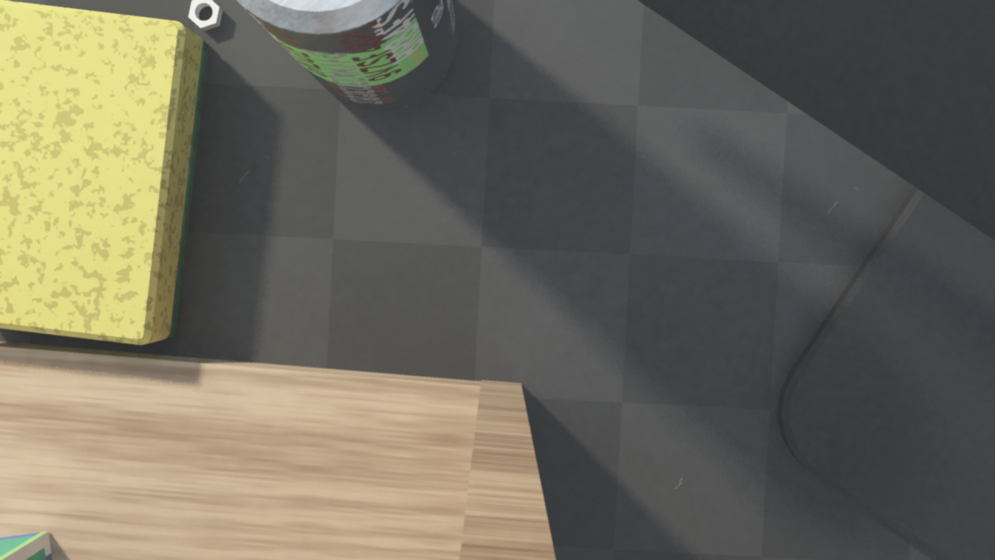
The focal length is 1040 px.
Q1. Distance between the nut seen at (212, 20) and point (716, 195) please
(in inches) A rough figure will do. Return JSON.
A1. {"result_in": 7}

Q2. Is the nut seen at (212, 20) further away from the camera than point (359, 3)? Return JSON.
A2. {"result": true}

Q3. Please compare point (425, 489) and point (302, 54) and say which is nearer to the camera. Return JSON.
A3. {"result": "point (302, 54)"}

